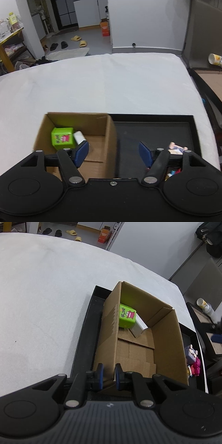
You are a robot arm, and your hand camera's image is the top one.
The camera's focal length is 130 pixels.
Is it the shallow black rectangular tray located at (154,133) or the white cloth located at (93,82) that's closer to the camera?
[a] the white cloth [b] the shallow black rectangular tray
[b]
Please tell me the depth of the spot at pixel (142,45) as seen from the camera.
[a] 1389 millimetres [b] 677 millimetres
[a]
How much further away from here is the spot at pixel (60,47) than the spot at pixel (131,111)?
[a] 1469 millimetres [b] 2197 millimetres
[a]
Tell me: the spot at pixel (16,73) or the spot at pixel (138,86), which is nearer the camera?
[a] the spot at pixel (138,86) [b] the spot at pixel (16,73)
[a]
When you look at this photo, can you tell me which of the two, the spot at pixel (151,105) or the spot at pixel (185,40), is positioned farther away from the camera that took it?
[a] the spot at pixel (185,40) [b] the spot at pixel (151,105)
[a]
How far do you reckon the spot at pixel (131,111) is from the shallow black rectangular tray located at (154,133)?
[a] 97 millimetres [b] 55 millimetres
[a]
